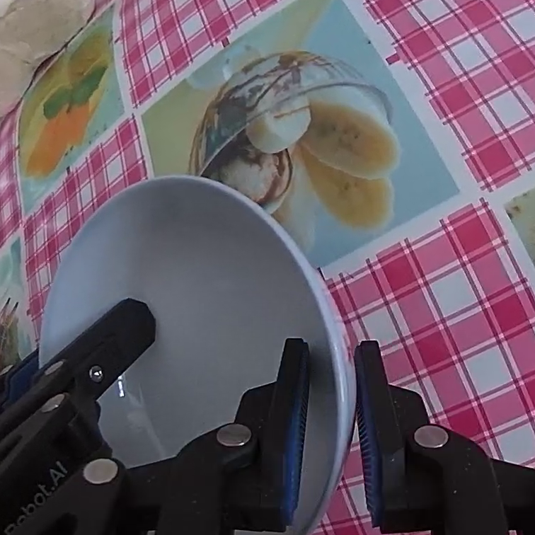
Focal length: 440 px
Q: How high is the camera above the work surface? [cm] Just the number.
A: 13.3
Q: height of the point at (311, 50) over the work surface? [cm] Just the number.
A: 0.0
